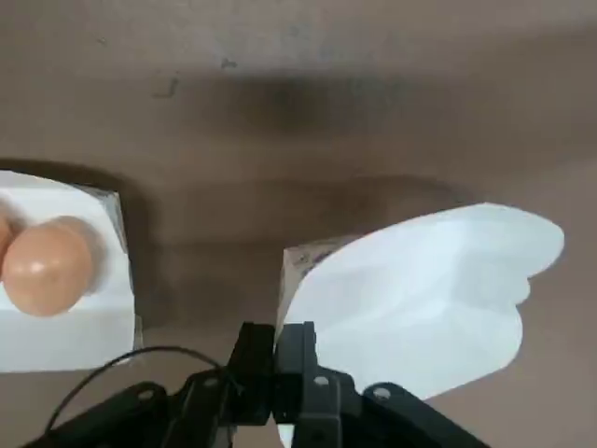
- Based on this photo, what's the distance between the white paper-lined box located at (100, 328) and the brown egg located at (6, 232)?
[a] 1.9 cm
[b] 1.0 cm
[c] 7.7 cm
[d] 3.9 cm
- c
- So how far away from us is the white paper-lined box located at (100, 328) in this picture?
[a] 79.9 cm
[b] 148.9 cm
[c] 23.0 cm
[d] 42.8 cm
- c
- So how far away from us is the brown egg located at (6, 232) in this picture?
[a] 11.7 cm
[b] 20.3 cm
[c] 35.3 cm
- b
